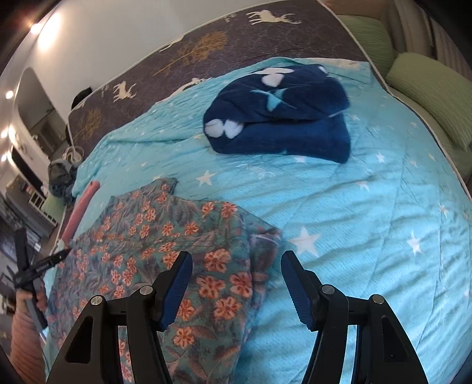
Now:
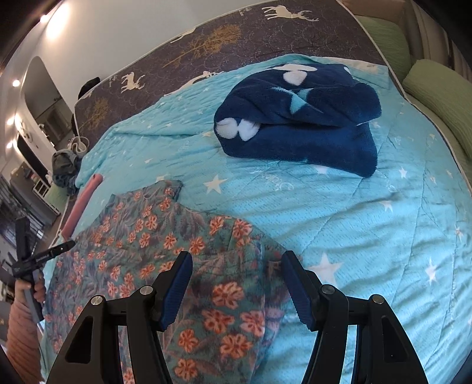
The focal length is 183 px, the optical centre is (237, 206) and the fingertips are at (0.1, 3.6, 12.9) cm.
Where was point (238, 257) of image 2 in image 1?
[225, 228]
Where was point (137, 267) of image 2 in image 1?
[139, 252]
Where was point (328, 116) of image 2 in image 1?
[302, 111]
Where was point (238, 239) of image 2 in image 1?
[226, 218]
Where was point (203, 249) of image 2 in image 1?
[197, 231]
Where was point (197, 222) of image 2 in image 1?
[191, 210]
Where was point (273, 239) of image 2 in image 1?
[257, 216]
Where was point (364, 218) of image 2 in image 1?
[340, 196]
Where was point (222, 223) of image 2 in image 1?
[212, 207]
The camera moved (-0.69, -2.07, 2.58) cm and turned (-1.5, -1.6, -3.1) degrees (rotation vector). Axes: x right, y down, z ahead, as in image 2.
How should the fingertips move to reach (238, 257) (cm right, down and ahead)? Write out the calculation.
Match in image 1: (225, 228)
Lens distortion: small
Without the rotation = (225, 228) rotated by (1.5, 1.6, 3.1) degrees = (229, 223)
Shift in y = 223 - 257 = -34 px
Pixels from centre = 223 - 206 = 17 px
Depth = (focal length * move down - pixels from centre * move ahead) / shift = (183 * (-2.07) - 17 * 2.58) / (-34) = (-378.81 - 43.86) / (-34) = -422.67 / (-34) = 12.4 cm
Right of the camera = (x - centre x) * depth / focal length = (238 - 237) * 12.4 / 183 = 0.1 cm
Down from the camera = (y - centre y) * depth / focal length = (257 - 206) * 12.4 / 183 = 3.5 cm
Offset = (right, down, depth) - fingertips = (0.1, 3.5, 12.4) - (0.1, 3.6, 12.9) = (0.0, -0.1, -0.5) cm
Between the fingers? yes
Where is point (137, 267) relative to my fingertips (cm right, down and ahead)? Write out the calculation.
Match in image 1: (139, 252)
Lens distortion: too large to triangulate
Estimated depth ≈ 15.4 cm
Right of the camera ≈ -9.9 cm
Down from the camera ≈ 6.0 cm
Offset = (right, down, depth) - fingertips = (-9.9, 6.0, 15.4) - (0.1, 3.6, 12.9) = (-10.0, 2.4, 2.5) cm
Between the fingers? no
